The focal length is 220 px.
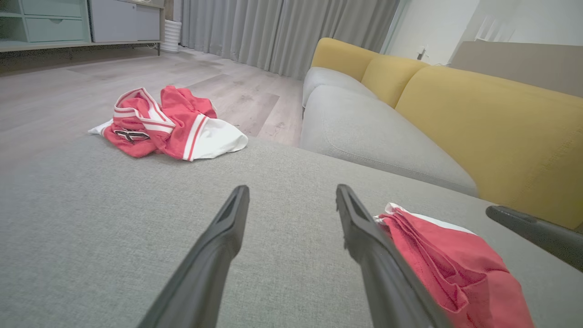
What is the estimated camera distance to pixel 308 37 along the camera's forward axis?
3.33 m

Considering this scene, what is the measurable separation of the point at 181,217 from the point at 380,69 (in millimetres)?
2341

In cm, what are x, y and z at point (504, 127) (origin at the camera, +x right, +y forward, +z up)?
(72.6, 73.3, 16.0)

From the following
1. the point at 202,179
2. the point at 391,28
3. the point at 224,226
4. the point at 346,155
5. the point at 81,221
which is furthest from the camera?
the point at 391,28

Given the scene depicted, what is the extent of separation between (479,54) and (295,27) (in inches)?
104.47

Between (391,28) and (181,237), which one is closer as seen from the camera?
(181,237)

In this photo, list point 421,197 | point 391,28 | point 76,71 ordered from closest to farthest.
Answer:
point 421,197
point 76,71
point 391,28

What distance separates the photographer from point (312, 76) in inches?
81.61

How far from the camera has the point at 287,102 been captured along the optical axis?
7.299 feet

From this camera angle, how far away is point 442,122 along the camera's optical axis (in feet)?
3.46

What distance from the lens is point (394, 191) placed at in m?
0.42

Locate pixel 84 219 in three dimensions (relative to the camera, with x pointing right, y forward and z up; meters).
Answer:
(-0.212, 0.218, -0.047)

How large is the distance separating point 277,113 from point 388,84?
0.94 meters

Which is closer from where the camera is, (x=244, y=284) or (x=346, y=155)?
(x=244, y=284)

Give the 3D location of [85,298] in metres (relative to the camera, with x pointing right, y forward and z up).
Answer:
(-0.165, 0.168, -0.099)

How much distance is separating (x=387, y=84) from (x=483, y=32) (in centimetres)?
69.7

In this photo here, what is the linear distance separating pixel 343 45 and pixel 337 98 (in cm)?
185.8

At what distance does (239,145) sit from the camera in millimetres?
415

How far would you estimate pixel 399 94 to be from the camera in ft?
5.38

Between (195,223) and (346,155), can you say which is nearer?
(195,223)

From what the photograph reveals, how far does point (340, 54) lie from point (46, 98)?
8.564ft

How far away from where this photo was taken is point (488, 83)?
0.89 metres

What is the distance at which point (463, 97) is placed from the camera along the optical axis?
96.5cm
